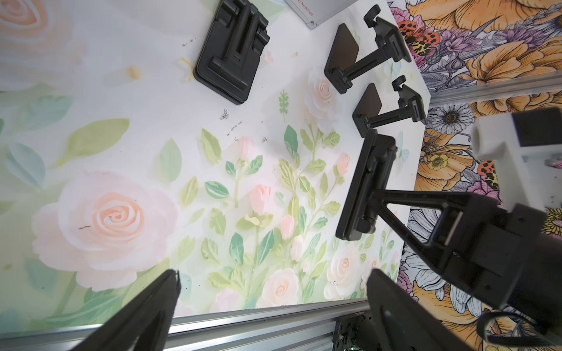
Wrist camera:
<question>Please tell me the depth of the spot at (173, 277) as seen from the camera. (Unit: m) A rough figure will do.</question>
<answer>0.09</answer>
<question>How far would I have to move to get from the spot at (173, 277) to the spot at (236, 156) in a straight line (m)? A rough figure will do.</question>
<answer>0.20</answer>
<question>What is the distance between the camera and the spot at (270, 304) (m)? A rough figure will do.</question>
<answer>0.33</answer>
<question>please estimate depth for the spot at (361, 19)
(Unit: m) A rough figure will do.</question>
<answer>0.44</answer>
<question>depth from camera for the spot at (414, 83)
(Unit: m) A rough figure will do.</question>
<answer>0.66</answer>
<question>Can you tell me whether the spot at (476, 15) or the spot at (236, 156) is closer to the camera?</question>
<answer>spot at (236, 156)</answer>
